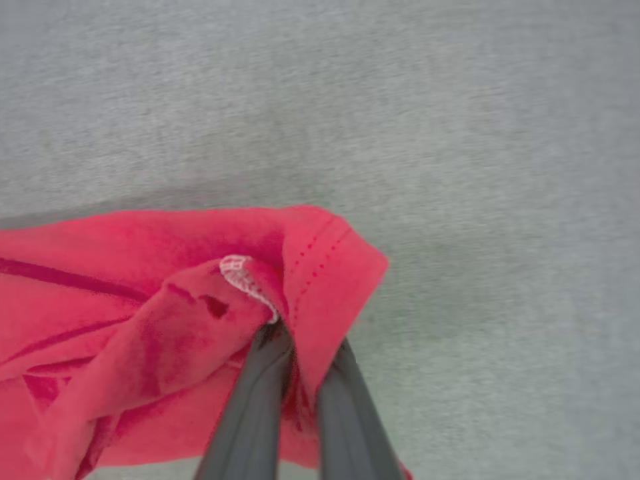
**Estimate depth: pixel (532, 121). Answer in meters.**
I'd say 0.172m.

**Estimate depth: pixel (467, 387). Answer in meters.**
I'd say 0.155m.

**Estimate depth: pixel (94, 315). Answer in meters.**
I'd say 0.128m.

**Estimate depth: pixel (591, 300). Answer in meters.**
I'd say 0.162m.

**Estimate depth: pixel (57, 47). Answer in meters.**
I'd say 0.166m.

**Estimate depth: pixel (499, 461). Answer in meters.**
I'd say 0.152m.

